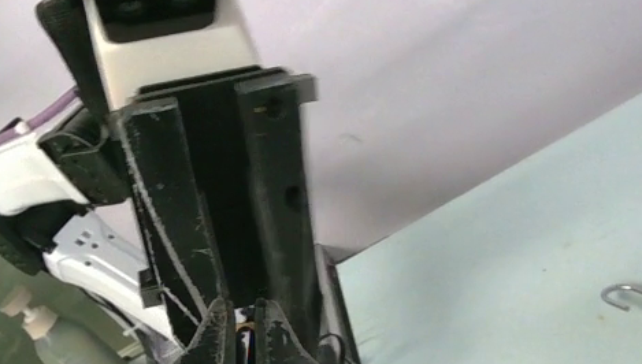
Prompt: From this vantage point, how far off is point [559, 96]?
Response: approx. 80.2 centimetres

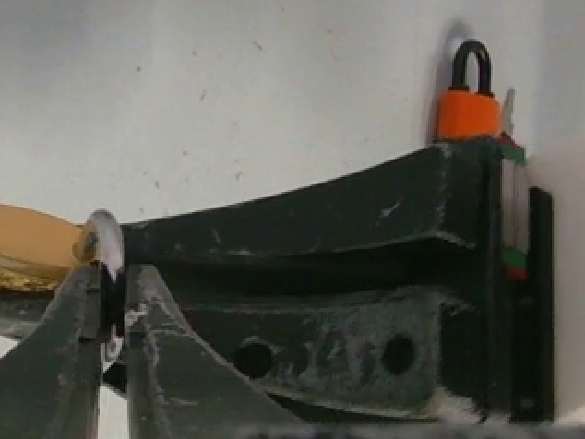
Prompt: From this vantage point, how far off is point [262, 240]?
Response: approx. 18.3 centimetres

